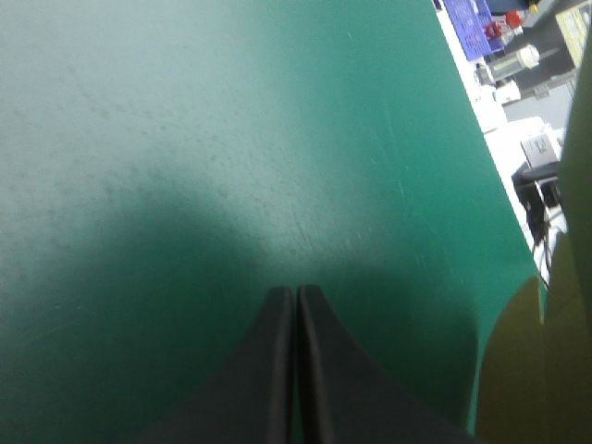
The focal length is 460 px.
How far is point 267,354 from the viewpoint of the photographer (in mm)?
83

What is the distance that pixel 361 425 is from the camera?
0.201ft

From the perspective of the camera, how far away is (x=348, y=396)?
70 millimetres

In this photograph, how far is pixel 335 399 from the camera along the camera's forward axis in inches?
2.70

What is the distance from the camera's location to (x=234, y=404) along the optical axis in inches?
2.65

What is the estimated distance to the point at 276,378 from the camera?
7.6 cm

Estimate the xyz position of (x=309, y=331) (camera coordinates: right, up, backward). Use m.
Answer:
(0.003, -0.027, -0.092)

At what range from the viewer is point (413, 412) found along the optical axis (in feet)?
0.214

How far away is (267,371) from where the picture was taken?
7.7 cm

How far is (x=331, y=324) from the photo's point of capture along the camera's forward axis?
9.4 cm
